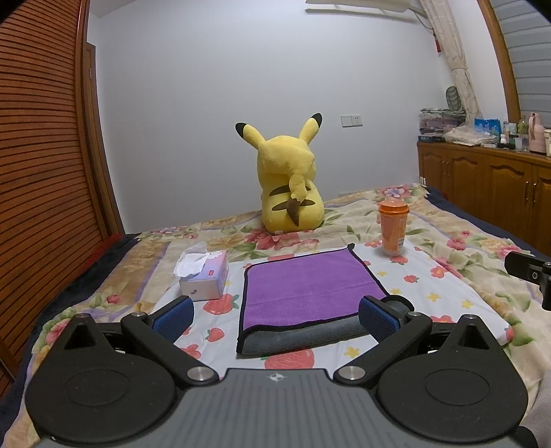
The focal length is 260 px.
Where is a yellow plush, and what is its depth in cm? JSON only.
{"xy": [291, 192], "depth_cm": 86.5}
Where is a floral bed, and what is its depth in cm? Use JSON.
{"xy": [458, 237], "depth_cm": 68.3}
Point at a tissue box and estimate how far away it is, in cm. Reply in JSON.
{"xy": [204, 277], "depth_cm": 53.6}
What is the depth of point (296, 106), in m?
1.69
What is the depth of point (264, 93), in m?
1.64
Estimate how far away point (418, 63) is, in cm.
155.9
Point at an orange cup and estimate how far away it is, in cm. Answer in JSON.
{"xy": [393, 228], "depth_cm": 59.1}
